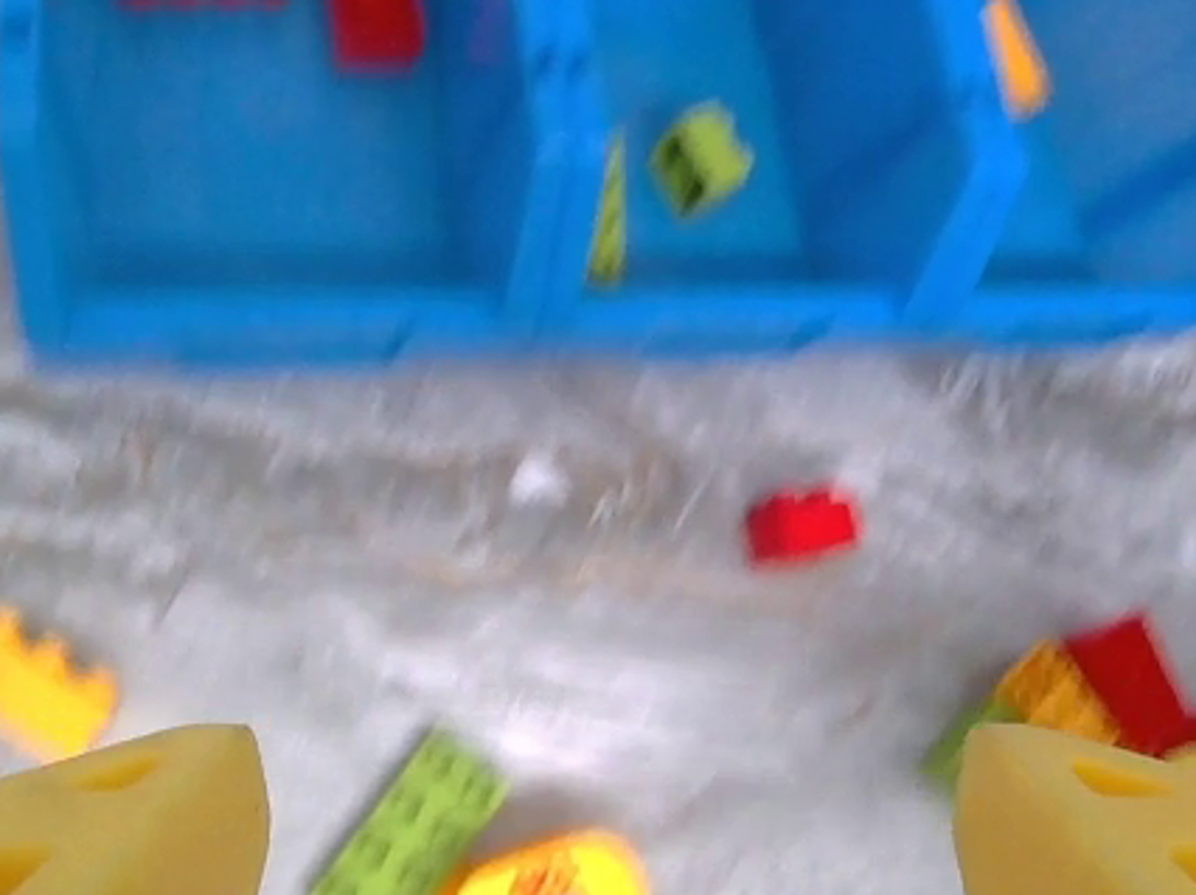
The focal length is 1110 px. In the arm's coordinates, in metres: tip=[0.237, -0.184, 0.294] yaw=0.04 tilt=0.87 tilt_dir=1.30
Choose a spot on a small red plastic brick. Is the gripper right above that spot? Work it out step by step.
Small red plastic brick: pixel (795, 526)
Spot straight below the gripper: (302, 792)
Gap right in the picture ~ 0.162 m
Gap up in the picture ~ 0.090 m
Picture right, in the arm's axes = (cos(yaw), sin(yaw)) = (cos(0.04), sin(0.04)) = (0.999, 0.040)
Picture up, in the arm's axes = (-sin(yaw), cos(yaw)) = (-0.040, 0.999)
Move = gap right * picture right + gap up * picture up = 0.162 * (0.999, 0.040) + 0.090 * (-0.040, 0.999) = (0.158, 0.096) m
Goal = tip + move = (0.237, -0.184) + (0.158, 0.096) = (0.395, -0.088) m
Distance to move = sqrt(0.158**2 + 0.096**2) = 0.185 m
Lined up (within 0.02 m)? 0.185 >= 0.02, so no
